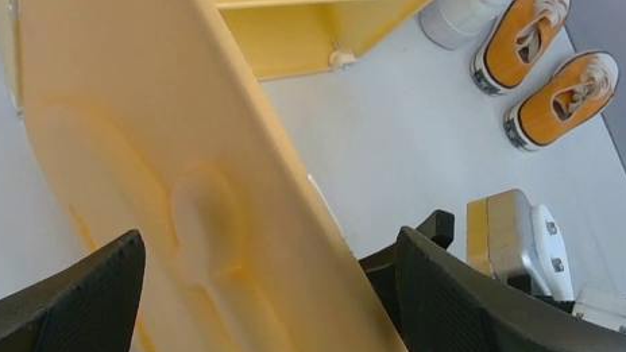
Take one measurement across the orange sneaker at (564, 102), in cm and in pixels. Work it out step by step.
True span ≈ 6.8 cm
Edges: (547, 83), (582, 123)
Apparent span = √((582 − 547)² + (123 − 83)²) = 53 px
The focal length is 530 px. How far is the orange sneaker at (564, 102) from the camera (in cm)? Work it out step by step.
Distance from the camera = focal length × true span / apparent span = 530 × 6.8 / 53 = 68.0 cm
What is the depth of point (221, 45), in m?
0.140
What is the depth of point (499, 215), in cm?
21.1
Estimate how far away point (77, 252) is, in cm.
44.7
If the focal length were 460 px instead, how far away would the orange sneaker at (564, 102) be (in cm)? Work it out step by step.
Distance from the camera = focal length × true span / apparent span = 460 × 6.8 / 53 = 59.0 cm
